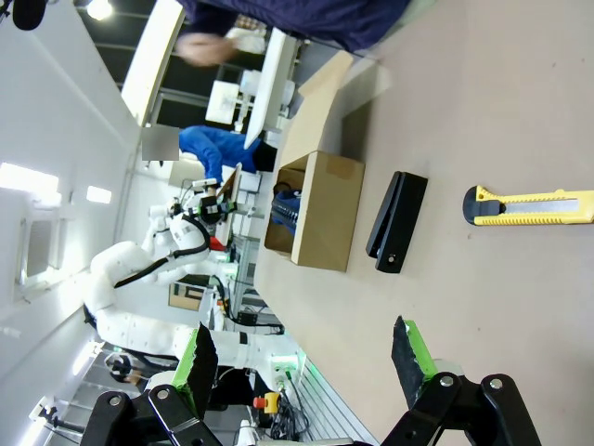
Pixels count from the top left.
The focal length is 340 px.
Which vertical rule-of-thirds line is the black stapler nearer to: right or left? right
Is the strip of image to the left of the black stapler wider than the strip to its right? yes
